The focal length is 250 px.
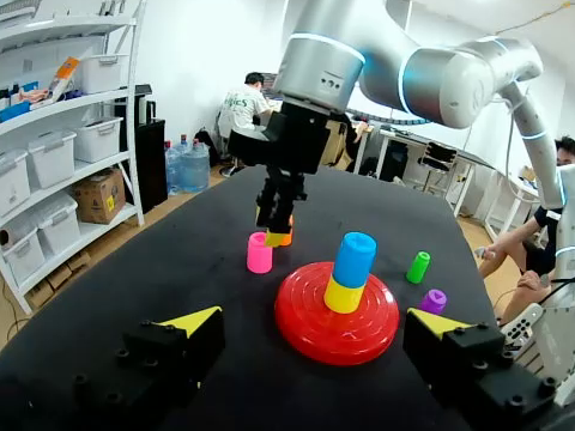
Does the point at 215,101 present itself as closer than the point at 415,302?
No

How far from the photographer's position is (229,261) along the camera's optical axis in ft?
1.327

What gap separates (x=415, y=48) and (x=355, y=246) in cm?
25.3

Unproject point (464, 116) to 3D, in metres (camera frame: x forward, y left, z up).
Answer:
(0.214, -0.192, 0.112)

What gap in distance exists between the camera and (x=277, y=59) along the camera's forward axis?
328.9 cm

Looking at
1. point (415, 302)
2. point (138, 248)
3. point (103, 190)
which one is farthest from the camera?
point (103, 190)

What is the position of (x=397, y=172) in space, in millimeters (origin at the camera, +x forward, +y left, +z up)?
(2762, -1288, 512)

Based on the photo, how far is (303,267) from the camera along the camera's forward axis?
14.76 inches

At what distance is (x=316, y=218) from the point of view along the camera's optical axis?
573mm

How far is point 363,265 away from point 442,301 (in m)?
0.144

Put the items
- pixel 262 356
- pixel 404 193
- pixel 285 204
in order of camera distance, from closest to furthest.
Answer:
pixel 262 356, pixel 285 204, pixel 404 193

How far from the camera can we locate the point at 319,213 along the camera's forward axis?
0.593m

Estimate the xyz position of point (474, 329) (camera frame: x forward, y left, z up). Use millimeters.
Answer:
(62, -63, -39)

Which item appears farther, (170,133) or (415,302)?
(170,133)

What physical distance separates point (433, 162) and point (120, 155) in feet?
9.172

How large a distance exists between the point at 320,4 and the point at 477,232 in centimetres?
318.7

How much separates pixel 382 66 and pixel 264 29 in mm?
3835

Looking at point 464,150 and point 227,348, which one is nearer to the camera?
point 227,348

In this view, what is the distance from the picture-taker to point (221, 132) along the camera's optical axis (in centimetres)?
254.3

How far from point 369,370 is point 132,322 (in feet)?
0.993

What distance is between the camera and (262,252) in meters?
0.374

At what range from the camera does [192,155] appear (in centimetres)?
206.6

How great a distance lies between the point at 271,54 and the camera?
10.763 feet
